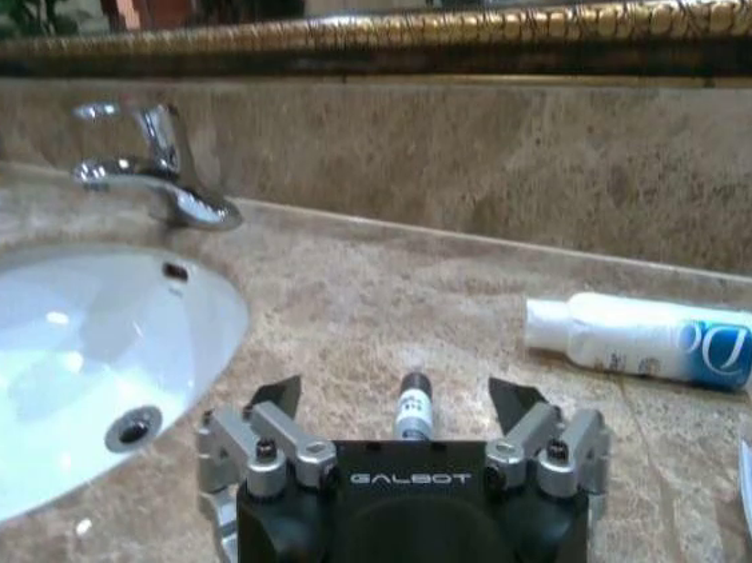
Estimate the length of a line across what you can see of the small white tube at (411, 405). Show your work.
Physical size ~ 2.1 cm
Edges: (397, 405), (432, 405)
Size in the image = 432 - 397 = 35 px
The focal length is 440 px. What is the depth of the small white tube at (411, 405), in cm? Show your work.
Distance from the camera = focal length * physical size / size in the image = 440 * 2.1 / 35 = 26.4 cm
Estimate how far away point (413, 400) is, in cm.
25.9
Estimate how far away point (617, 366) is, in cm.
29.2
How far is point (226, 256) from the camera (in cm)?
49.0
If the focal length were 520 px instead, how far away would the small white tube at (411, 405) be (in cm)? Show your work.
Distance from the camera = focal length * physical size / size in the image = 520 * 2.1 / 35 = 31.2 cm
